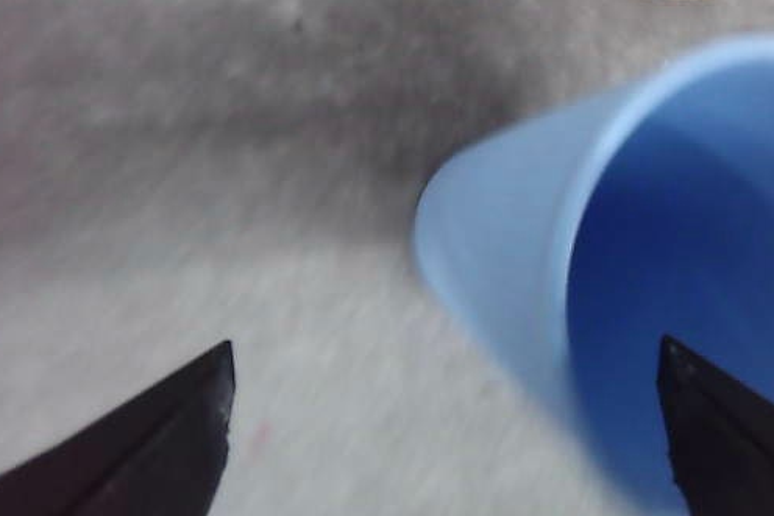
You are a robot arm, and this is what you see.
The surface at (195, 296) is 0 cm above the table.
